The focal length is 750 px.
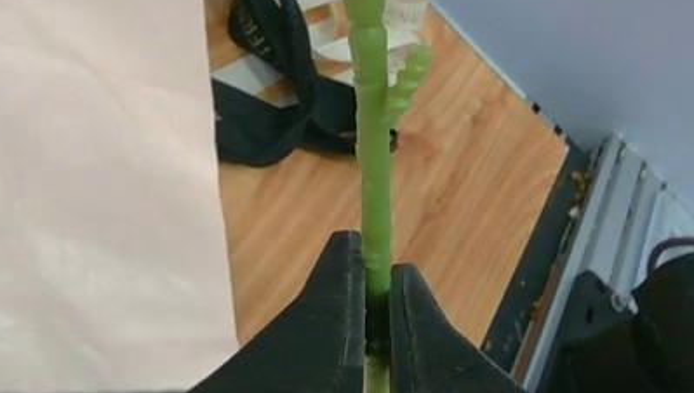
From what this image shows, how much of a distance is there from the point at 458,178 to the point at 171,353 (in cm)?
26.2

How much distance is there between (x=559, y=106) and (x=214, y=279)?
47.2cm

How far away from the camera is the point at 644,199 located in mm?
685

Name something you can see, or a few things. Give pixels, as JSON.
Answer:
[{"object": "thin green stem", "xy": [366, 14]}]

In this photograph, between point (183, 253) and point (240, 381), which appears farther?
point (183, 253)

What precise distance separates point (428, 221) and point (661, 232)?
29.1 centimetres

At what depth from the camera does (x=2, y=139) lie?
13.55 inches

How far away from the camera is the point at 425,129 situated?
543 mm

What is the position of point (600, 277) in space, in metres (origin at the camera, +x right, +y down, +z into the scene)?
(0.199, 0.063, 0.578)

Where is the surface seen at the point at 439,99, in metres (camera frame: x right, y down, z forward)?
(0.071, -0.074, 0.572)

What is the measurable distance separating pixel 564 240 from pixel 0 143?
0.42 meters

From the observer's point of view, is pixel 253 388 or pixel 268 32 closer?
pixel 253 388

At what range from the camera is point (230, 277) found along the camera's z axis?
1.258ft

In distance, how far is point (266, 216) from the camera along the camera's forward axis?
1.374 feet

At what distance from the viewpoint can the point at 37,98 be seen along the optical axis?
363 millimetres

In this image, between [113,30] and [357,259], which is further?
[113,30]

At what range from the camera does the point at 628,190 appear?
67.5 cm

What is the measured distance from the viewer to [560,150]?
641 millimetres
